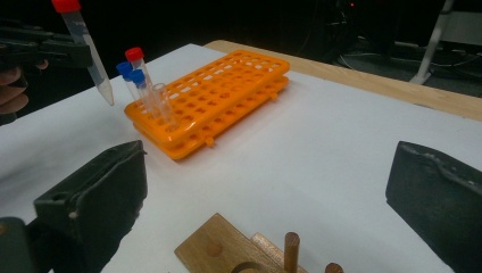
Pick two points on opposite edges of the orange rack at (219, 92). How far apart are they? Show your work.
True size ≈ 24.2 cm
Opposite edges: (146, 136), (289, 65)
Size in the image = sqrt((289 - 146)^2 + (136 - 65)^2) = 160 px
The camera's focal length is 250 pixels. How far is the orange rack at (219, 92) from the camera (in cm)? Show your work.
Distance = focal length * true size / size in the image = 250 * 24.2 / 160 = 37.8 cm
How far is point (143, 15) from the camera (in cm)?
116.2
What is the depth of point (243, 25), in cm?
166.7
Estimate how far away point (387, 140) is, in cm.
30.6
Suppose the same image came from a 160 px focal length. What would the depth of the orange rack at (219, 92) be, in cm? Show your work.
Distance = focal length * true size / size in the image = 160 * 24.2 / 160 = 24.2 cm
